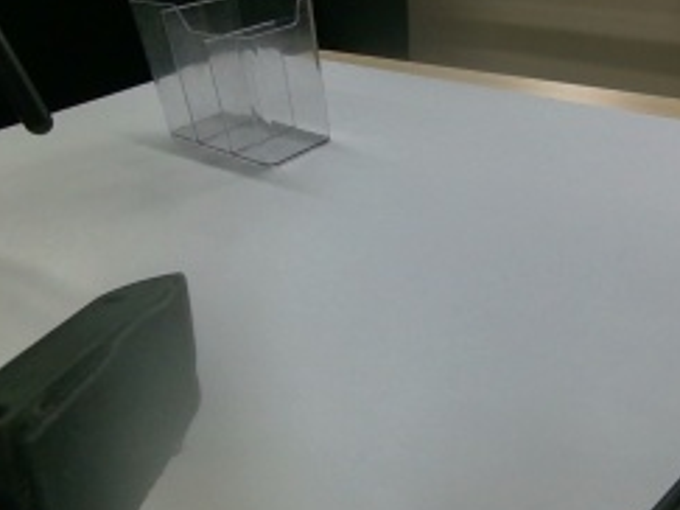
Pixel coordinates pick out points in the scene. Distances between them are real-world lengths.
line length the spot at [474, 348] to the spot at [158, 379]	0.176 metres
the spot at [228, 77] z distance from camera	0.401 metres
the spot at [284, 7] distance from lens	0.412 metres
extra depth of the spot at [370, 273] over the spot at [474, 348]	0.056 metres
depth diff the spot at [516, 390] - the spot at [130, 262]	-0.124 metres
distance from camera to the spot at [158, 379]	0.081 metres
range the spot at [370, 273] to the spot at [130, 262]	0.132 metres
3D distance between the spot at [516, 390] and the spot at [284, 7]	0.307 metres
